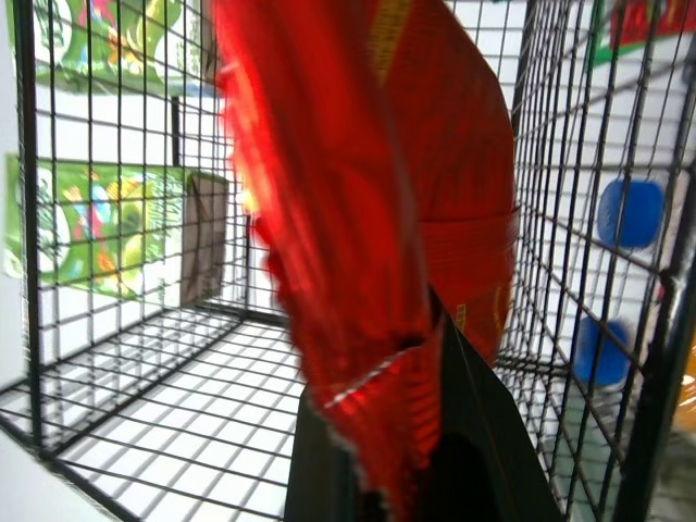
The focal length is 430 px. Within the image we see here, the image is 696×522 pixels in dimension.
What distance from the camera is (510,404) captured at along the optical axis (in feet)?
0.226

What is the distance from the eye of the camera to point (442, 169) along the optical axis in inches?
4.51

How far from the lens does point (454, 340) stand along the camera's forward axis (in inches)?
2.97

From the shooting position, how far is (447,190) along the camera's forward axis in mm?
117

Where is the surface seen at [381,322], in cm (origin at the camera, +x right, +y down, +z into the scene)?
(0.5, 0.9, 6.4)

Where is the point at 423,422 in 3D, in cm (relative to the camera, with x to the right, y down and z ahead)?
(1.1, 2.3, 6.2)

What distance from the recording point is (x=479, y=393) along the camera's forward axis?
69mm

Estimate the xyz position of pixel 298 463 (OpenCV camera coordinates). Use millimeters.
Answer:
(-7, 30, 63)

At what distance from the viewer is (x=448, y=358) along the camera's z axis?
0.234 feet

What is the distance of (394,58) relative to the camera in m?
0.094

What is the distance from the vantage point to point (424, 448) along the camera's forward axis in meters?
0.062

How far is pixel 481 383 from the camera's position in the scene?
7.1 centimetres
